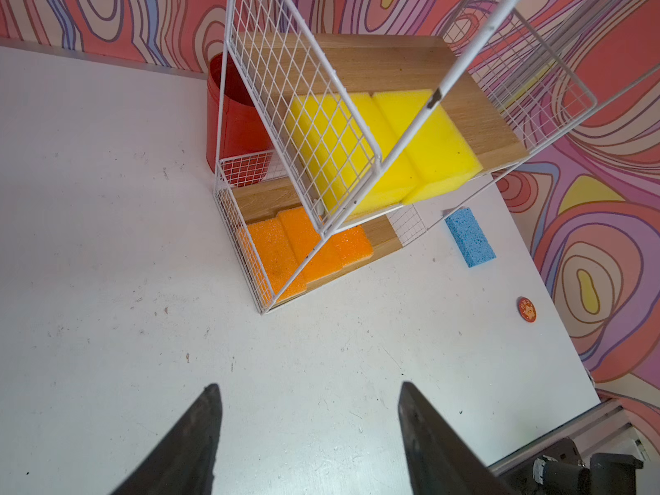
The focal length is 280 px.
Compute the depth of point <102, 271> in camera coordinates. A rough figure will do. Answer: 0.33 m
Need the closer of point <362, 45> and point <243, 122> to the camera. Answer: point <362, 45>
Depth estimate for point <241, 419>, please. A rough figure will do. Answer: 0.34 m
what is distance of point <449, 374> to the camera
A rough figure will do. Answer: 0.49 m
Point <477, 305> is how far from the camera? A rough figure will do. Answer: 0.58 m
